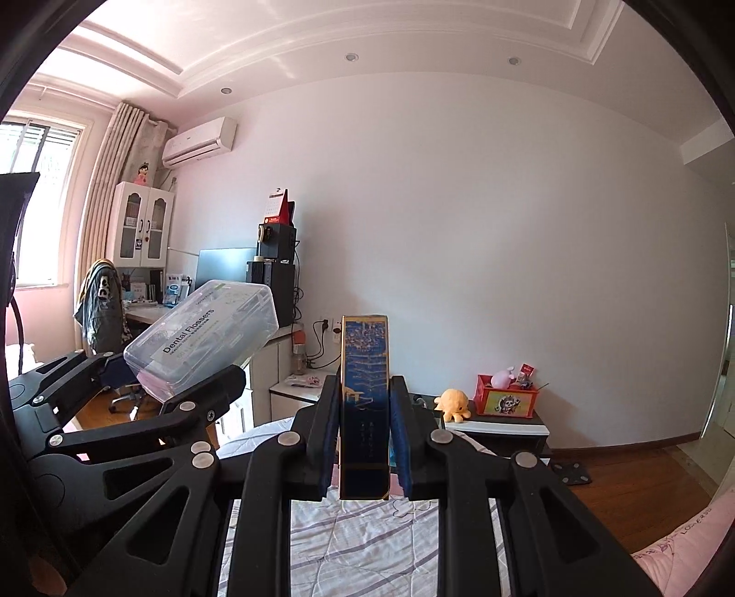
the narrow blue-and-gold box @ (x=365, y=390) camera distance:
11 centimeters.
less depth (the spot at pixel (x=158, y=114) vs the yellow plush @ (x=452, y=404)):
The yellow plush @ (x=452, y=404).
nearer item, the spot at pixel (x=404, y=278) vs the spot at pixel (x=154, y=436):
The spot at pixel (x=154, y=436).
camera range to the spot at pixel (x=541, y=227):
137 centimeters.
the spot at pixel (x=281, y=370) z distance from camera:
154 centimeters.
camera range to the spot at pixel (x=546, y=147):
130 centimeters.
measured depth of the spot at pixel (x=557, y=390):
141 centimeters.
